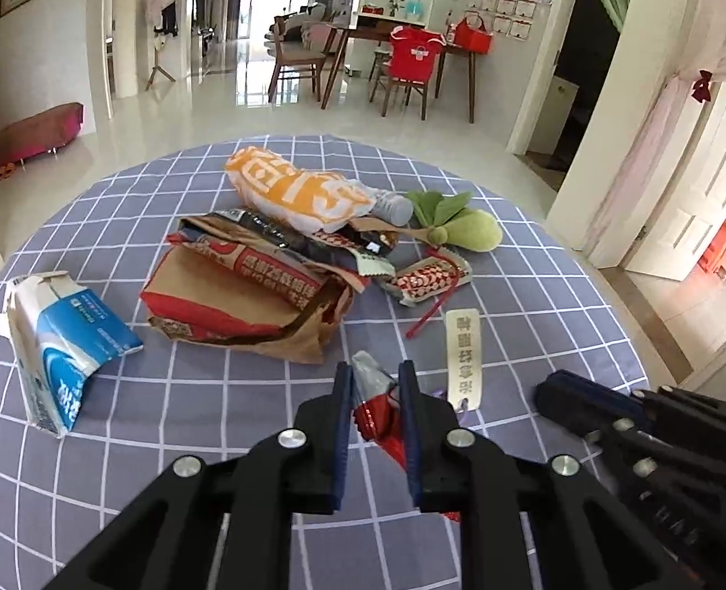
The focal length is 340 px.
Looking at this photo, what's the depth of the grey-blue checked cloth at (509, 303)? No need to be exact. I'd say 9 in.
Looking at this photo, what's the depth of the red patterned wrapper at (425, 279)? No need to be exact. I'd say 9 in.
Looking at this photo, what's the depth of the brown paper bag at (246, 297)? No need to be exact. I'd say 6 in.
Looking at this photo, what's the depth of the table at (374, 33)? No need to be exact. I'd say 83 in.
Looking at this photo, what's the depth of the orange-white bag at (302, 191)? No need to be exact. I'd say 8 in.
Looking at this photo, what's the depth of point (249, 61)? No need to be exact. I'd say 140 in.
